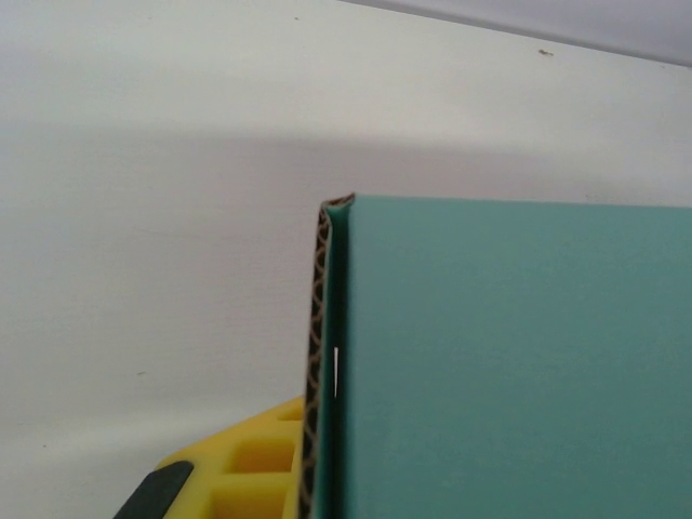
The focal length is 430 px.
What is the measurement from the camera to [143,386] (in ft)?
0.628

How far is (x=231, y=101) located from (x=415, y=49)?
0.184m

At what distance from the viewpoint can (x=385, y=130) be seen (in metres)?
0.314

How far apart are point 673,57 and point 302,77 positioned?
573mm

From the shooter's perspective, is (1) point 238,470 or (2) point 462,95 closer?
(1) point 238,470

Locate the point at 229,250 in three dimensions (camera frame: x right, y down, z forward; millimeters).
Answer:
(-62, -5, 234)

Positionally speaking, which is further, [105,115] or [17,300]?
[105,115]

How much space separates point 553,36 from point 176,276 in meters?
0.509

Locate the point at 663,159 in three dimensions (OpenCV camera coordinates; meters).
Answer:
(0.328, -0.103, 0.430)

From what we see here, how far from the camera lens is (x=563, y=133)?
1.278 ft

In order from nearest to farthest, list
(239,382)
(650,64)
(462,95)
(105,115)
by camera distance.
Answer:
(239,382)
(105,115)
(462,95)
(650,64)

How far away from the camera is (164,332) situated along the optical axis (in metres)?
0.204

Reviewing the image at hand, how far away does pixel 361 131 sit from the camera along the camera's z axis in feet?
1.003

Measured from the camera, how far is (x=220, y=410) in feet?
0.648

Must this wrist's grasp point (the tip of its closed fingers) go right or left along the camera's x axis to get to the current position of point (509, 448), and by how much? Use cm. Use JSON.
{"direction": "right", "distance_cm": 1.8}

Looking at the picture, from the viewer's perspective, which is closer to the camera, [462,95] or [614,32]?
[462,95]

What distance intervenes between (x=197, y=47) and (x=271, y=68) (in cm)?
5.2

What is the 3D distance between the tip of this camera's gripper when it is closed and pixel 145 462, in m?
0.133

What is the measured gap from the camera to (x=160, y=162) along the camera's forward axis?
0.798 ft

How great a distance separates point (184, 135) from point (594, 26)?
0.521m

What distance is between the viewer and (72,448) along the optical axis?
0.173 m

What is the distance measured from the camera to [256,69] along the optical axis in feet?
0.982

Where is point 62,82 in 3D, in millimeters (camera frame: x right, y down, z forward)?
(-164, -103, 245)

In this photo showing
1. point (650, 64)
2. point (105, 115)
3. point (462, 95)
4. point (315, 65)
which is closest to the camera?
point (105, 115)

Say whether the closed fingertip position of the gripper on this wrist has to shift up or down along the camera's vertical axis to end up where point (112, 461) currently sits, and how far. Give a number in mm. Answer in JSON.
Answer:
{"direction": "down", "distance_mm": 50}

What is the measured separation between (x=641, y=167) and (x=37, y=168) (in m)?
0.492

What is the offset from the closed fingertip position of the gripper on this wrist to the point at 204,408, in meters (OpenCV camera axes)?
(-0.066, 0.034, 0.103)
